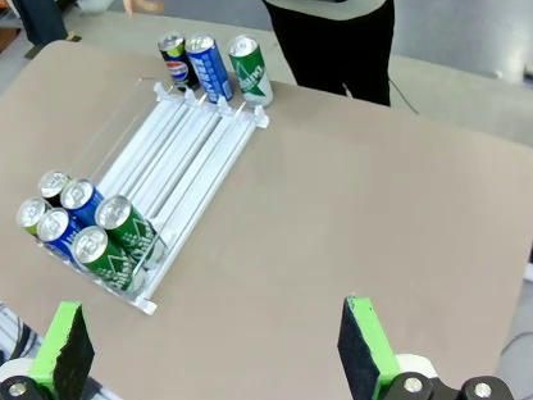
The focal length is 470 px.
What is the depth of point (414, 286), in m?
0.563
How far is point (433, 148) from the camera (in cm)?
67.2
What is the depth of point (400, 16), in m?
2.197
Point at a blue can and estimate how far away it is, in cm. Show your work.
Pixel: (81, 198)
Opposite edges: (72, 214), (95, 190)
Apparent size = √((95 − 72)² + (214 − 190)²) = 33 px
Actual size ≈ 4.6 cm
Depth = focal length × actual size ÷ apparent size = 470 × 4.6 ÷ 33 = 65.5 cm
